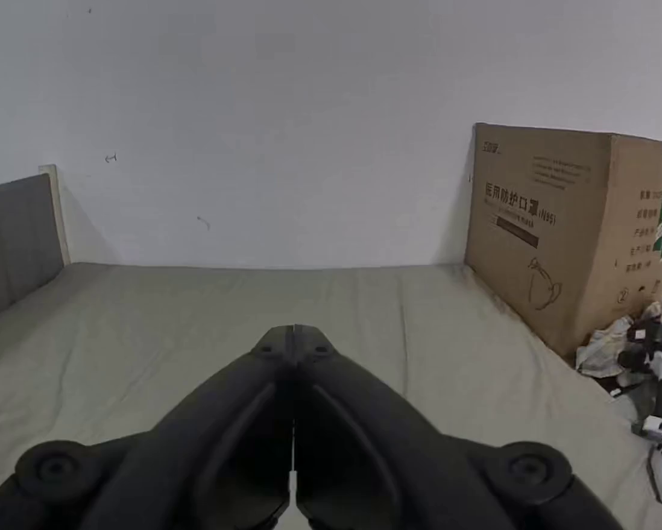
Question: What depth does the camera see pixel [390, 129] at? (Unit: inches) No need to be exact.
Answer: Approximately 40 inches

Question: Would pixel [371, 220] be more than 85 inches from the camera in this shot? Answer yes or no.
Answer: No

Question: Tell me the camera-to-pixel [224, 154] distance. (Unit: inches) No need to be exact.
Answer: Approximately 39 inches

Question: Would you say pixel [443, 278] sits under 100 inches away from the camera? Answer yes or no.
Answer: Yes

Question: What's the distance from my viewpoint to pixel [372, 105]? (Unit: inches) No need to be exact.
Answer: Approximately 38 inches

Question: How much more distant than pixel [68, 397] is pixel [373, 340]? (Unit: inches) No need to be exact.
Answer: Approximately 11 inches

